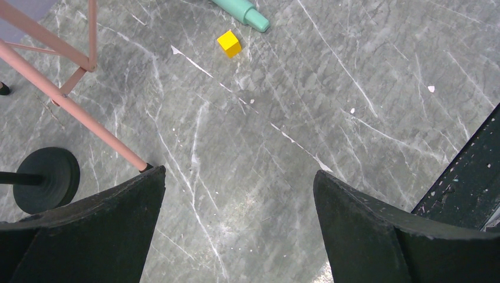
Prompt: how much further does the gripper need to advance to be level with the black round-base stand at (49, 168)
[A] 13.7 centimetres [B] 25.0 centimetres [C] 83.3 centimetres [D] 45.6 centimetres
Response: A

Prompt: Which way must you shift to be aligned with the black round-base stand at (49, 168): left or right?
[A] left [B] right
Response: A

